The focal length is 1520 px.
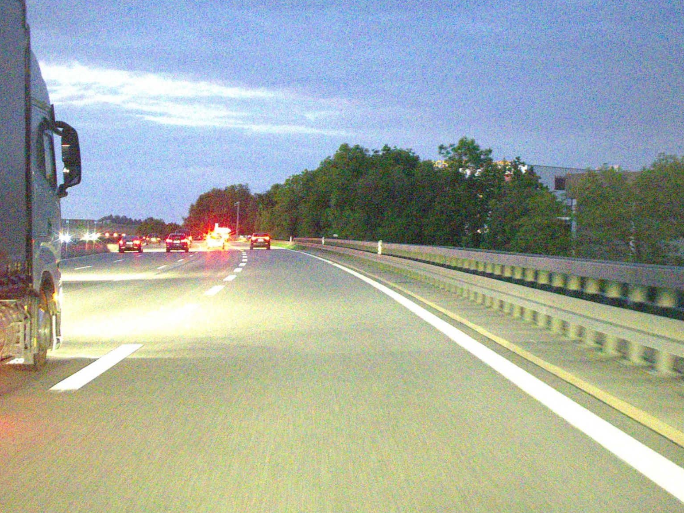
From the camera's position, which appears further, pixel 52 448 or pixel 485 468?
pixel 52 448

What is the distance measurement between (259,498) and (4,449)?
2.73 m

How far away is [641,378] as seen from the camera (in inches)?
562

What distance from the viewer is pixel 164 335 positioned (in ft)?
70.7

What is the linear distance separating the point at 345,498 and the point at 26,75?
8283 mm

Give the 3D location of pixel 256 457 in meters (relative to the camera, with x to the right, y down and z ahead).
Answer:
(-0.57, 1.31, 10.02)

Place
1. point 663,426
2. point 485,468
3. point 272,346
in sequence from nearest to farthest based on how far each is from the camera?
point 485,468 < point 663,426 < point 272,346

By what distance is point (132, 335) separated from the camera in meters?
21.5

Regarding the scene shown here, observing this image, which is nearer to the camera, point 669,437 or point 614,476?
point 614,476

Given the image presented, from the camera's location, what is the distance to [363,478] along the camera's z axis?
9.22 meters

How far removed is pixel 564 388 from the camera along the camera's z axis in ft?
46.8

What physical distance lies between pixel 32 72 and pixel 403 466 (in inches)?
313

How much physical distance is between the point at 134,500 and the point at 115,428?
3.15 meters

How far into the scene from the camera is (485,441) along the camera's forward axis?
10708 millimetres

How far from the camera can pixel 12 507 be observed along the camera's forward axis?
27.3 ft

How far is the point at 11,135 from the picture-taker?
14.4m

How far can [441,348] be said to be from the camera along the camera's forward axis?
755 inches

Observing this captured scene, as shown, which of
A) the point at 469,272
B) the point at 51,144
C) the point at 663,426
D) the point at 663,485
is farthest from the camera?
the point at 469,272

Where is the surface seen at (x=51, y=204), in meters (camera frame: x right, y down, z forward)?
(-3.17, -0.56, 16.53)

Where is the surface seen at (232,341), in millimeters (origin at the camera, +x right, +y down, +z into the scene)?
(-1483, 1145, 20547)

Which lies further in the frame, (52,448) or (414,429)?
(414,429)

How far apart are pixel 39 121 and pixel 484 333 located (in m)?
8.22

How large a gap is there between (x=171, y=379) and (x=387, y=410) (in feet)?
11.6
